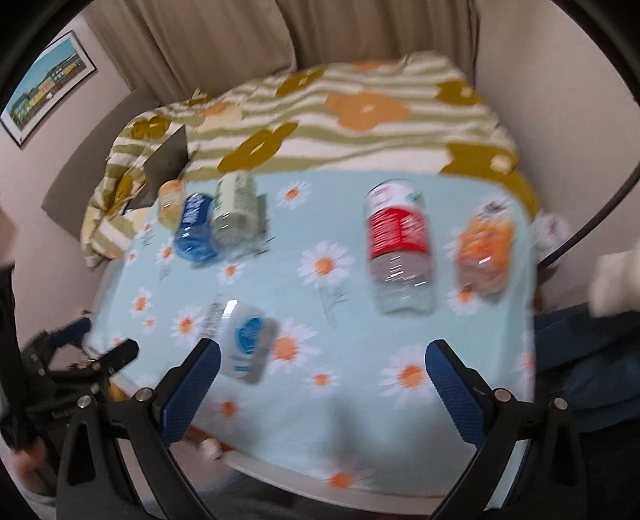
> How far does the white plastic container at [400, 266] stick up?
2.4 in
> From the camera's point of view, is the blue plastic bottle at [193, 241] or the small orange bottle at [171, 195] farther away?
The small orange bottle
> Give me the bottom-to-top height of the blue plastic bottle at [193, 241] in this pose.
2.4 in
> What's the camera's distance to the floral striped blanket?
25.0 in
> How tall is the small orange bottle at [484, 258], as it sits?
2.3 in
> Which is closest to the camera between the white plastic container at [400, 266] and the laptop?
The white plastic container
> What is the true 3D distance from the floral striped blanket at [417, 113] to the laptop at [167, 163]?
36.5 in
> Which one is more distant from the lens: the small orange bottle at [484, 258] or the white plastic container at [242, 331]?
The white plastic container
